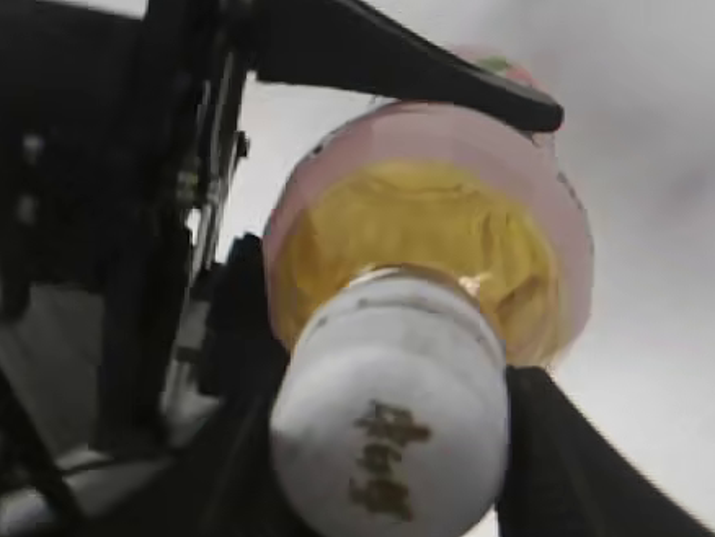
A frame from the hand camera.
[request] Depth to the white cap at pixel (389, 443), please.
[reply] The camera is 9.7 cm from the white cap at pixel (389, 443).
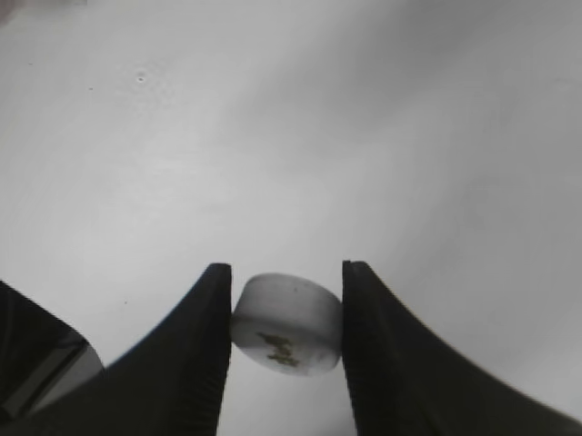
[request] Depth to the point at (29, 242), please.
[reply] The camera is 27.1 cm from the point at (29, 242).
